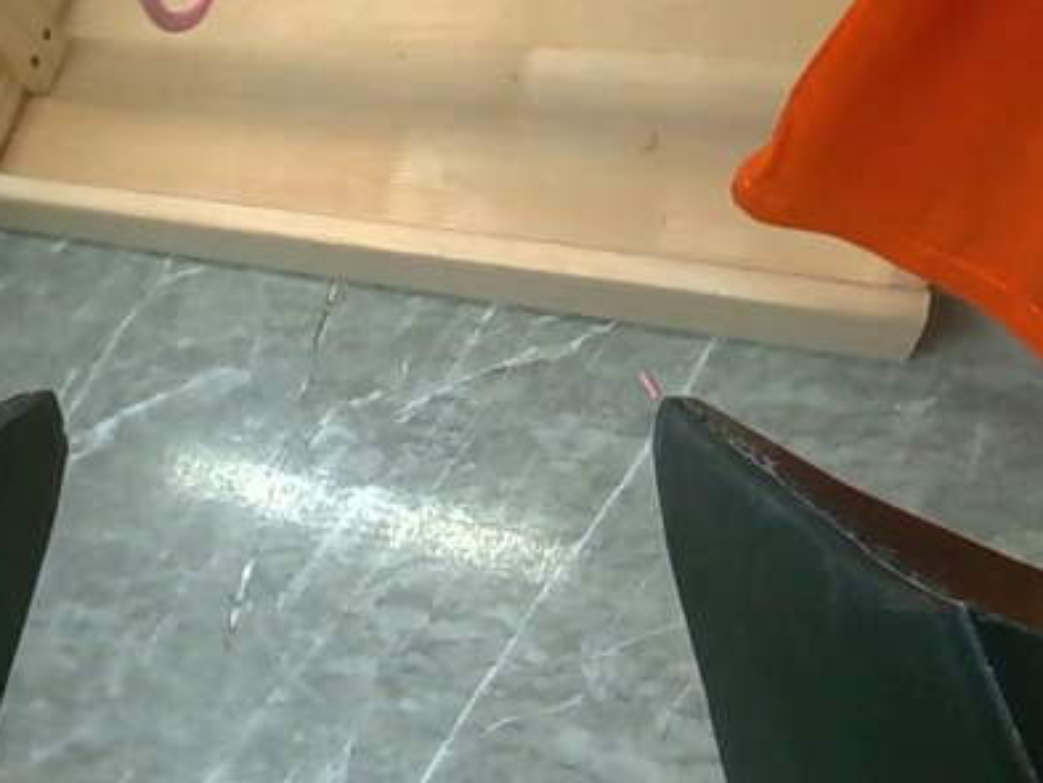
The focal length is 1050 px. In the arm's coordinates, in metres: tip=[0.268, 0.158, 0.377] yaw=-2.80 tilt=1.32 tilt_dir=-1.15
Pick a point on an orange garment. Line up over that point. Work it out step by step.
Orange garment: at (1001, 120)
Where the gripper would land: (634, 658)
Error right in the image ≈ 0.134 m
Error up in the image ≈ 0.118 m
Image right, in the arm's axes = (cos(yaw), sin(yaw)) = (cos(-2.80), sin(-2.80)) = (-0.942, -0.335)
Image up, in the arm's axes = (-sin(yaw), cos(yaw)) = (0.335, -0.942)
Move = error right × image right + error up × image up = 0.134 × (-0.942, -0.335) + 0.118 × (0.335, -0.942) = (-0.087, -0.156) m
Target = tip + move = (0.268, 0.158) + (-0.087, -0.156) = (0.181, 0.002) m
Length of the move = √((-0.087)² + (-0.156)²) = 0.179 m
Lined up before moving (within 0.02 m)? 0.179 ≥ 0.02, so no
